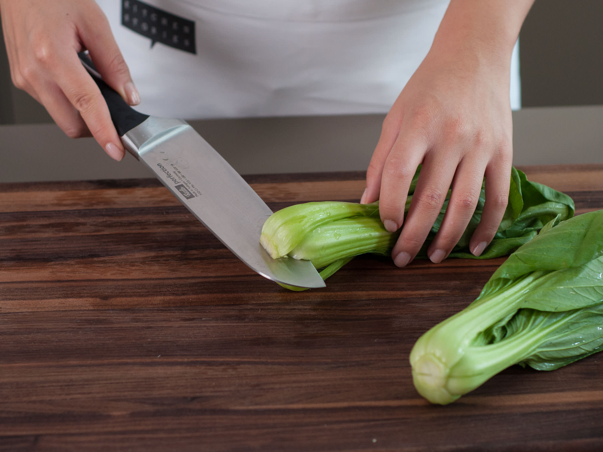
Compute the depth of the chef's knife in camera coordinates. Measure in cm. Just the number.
57.2
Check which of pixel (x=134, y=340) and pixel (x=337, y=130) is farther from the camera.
pixel (x=337, y=130)
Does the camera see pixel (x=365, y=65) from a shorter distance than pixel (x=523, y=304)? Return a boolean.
false
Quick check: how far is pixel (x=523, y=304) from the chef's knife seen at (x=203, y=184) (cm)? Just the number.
23.8
